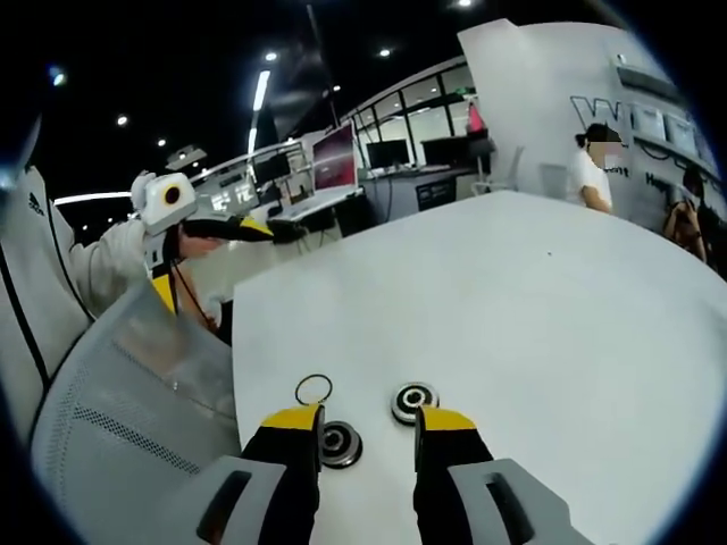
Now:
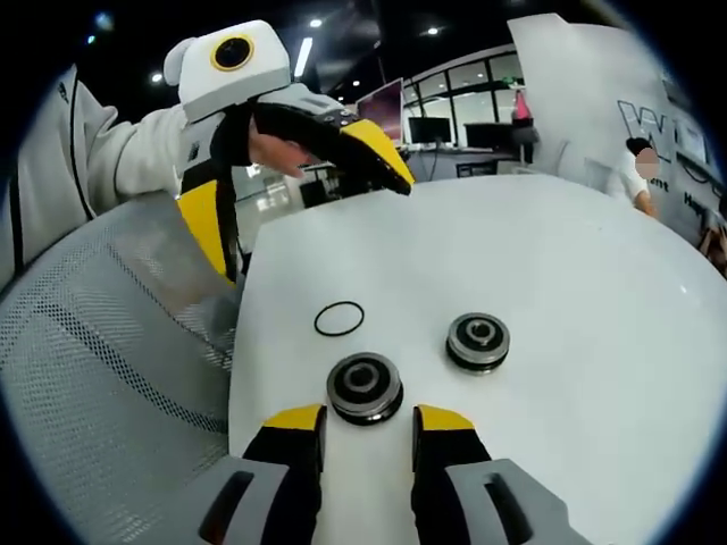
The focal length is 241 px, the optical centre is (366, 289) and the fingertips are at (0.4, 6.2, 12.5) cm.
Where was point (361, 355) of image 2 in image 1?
[332, 424]
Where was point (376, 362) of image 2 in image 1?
[342, 429]
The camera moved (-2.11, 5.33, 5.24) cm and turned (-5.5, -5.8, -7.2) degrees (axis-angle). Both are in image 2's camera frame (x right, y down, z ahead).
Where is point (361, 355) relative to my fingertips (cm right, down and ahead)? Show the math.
Match in image 1: (332, 424)
Lens distortion: too large to triangulate
Estimated depth ≈ 14.0 cm
Right of the camera = (x − centre x) × depth / focal length = (361 − 366) × 14.0 / 241 = -0.3 cm
Down from the camera = (y − centre y) × depth / focal length = (355 − 289) × 14.0 / 241 = 3.8 cm
From the fingertips = (right, down, depth) − fingertips = (-0.3, 3.8, 14.0) − (0.4, 6.2, 12.5) = (-0.7, -2.4, 1.5) cm
Between the fingers? no
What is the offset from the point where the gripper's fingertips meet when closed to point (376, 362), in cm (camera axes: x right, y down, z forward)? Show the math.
Match in image 1: (342, 429)
Lens distortion: too large to triangulate
Estimated depth ≈ 13.4 cm
Right of the camera = (x − centre x) × depth / focal length = (376 − 366) × 13.4 / 241 = 0.6 cm
Down from the camera = (y − centre y) × depth / focal length = (362 − 289) × 13.4 / 241 = 4.1 cm
From the fingertips = (right, down, depth) − fingertips = (0.6, 4.1, 13.4) − (0.4, 6.2, 12.5) = (0.2, -2.1, 0.9) cm
Between the fingers? no
